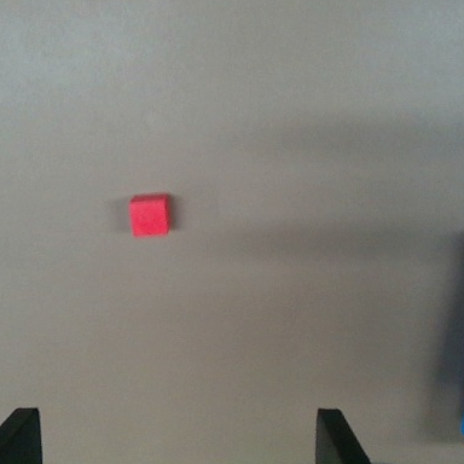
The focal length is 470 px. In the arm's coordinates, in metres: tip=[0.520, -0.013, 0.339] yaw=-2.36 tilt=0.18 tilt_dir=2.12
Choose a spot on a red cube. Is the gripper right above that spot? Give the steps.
Red cube: at (151, 215)
Spot straight below the gripper: (211, 237)
Gap right in the picture: about -0.056 m
Gap up in the picture: about 0.029 m
Picture right, in the arm's axes = (cos(yaw), sin(yaw)) = (cos(-2.36), sin(-2.36)) = (-0.710, -0.704)
Picture up, in the arm's axes = (-sin(yaw), cos(yaw)) = (0.704, -0.710)
Move = gap right * picture right + gap up * picture up = -0.056 * (-0.710, -0.704) + 0.029 * (0.704, -0.710) = (0.060, 0.019) m
New position = tip + move = (0.520, -0.013) + (0.060, 0.019) = (0.580, 0.006) m
Length of the move = sqrt(0.060^2 + 0.019^2) = 0.063 m
Lined up (within 0.02 m)? 0.063 >= 0.02, so no
